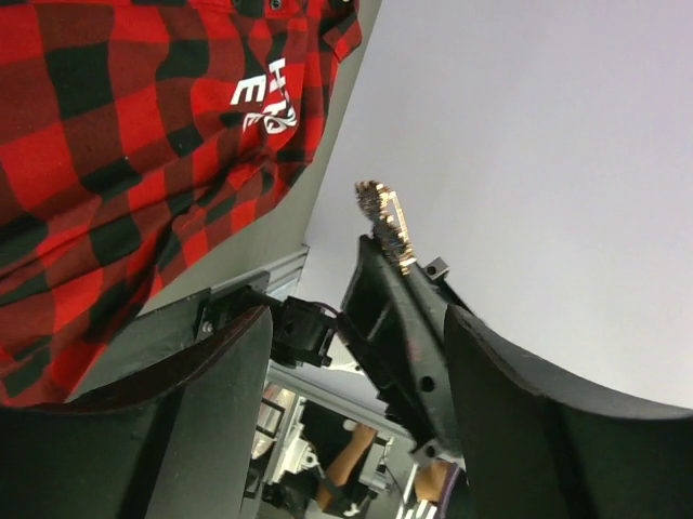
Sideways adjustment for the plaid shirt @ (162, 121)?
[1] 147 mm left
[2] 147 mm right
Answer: 1
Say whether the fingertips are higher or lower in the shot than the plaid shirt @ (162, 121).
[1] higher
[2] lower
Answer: 2
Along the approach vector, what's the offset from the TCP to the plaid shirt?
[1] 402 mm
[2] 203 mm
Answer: 2
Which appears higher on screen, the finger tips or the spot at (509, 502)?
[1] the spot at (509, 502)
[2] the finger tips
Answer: 2
